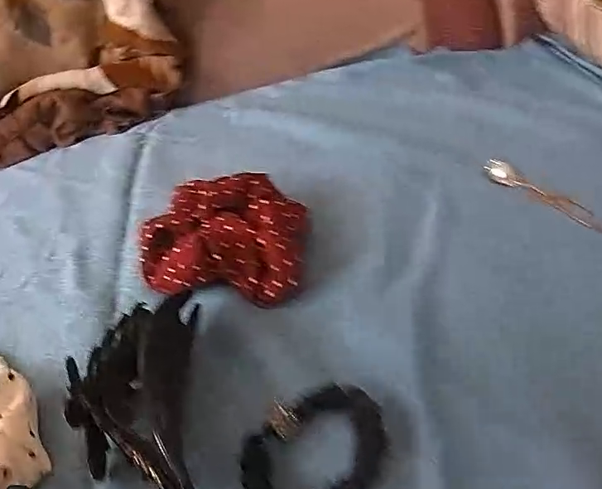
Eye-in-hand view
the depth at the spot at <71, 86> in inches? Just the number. 17.5
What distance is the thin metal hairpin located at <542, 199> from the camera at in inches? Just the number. 11.3
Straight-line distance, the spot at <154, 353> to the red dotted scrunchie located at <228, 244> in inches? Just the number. 2.8
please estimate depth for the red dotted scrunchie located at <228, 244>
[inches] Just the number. 9.4
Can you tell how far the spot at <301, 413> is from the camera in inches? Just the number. 7.5
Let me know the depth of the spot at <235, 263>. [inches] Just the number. 9.5
